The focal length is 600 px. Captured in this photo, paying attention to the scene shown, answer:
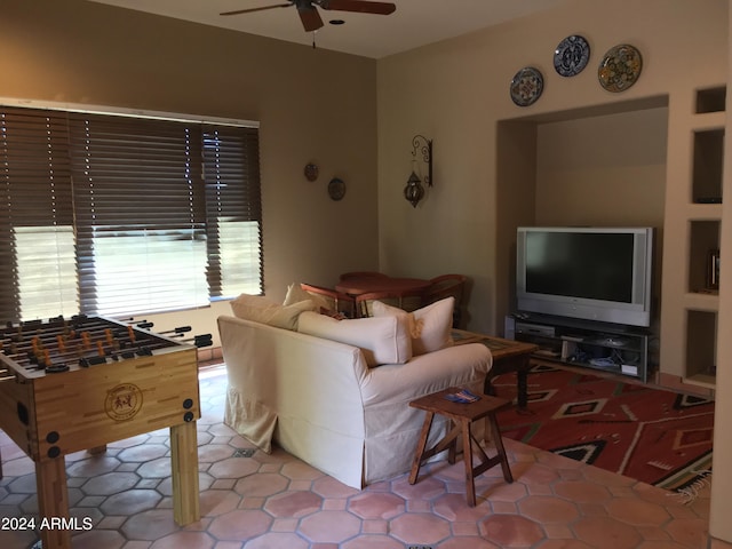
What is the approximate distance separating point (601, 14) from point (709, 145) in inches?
52.0

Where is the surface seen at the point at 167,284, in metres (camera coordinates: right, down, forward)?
(-1.76, 0.09, 5.32)

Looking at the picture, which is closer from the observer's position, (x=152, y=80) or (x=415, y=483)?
(x=415, y=483)

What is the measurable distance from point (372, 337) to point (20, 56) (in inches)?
141

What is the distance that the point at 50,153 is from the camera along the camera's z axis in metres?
4.64

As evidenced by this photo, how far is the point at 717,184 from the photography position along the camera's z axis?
4.59 metres

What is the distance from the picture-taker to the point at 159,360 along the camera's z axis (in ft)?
8.45

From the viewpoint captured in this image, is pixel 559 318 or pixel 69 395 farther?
pixel 559 318

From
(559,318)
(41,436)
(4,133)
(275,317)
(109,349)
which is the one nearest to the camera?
(41,436)

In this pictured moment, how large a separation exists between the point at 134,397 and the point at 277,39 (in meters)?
4.36

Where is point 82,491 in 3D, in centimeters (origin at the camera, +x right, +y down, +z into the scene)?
(-146, 112, 310)

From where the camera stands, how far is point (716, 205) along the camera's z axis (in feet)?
13.8

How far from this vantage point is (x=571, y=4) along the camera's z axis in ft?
16.0

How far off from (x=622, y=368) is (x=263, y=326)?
2979 mm

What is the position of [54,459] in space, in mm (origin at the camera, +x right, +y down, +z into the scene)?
(-1211, 718, 2334)

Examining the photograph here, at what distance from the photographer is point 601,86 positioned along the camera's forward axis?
477 cm

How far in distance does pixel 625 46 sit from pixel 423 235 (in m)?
2.63

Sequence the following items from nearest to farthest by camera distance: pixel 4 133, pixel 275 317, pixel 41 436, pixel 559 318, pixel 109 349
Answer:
pixel 41 436 → pixel 109 349 → pixel 275 317 → pixel 4 133 → pixel 559 318

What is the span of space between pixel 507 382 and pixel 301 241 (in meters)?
2.57

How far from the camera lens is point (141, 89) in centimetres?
507

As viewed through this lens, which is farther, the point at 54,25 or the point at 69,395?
the point at 54,25

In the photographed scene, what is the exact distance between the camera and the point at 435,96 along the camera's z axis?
6.12 m

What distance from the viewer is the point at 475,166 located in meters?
5.81
